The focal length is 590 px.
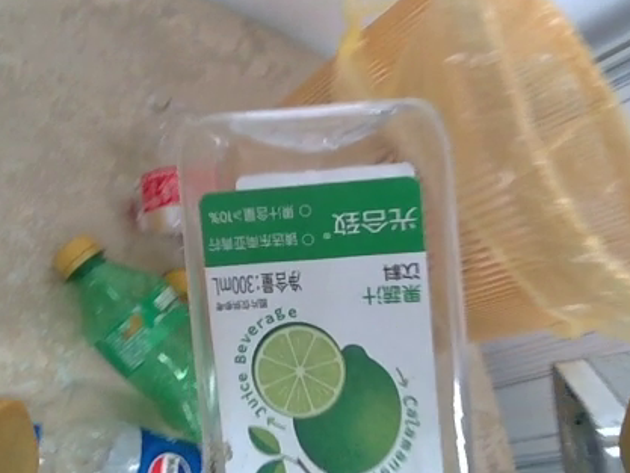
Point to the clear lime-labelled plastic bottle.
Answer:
(327, 358)

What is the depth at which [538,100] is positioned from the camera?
0.518 metres

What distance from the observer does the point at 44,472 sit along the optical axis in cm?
35.3

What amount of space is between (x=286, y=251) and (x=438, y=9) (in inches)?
8.77

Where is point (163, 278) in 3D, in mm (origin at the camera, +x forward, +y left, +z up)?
(419, 107, -30)

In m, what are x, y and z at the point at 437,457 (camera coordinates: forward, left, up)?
(0.139, -0.028, -0.051)

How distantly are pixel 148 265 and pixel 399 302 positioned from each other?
0.358 metres

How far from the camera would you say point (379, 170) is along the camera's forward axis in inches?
5.31

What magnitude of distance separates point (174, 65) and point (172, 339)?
0.293m

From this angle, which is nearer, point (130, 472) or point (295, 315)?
point (295, 315)

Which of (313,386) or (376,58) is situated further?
(376,58)

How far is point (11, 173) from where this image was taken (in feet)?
1.328

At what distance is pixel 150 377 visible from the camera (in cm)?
38.6

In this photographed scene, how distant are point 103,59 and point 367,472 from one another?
1.506ft

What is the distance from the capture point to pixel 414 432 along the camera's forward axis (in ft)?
0.456

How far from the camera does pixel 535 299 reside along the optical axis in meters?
0.335

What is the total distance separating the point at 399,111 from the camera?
0.461 feet

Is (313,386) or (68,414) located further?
(68,414)
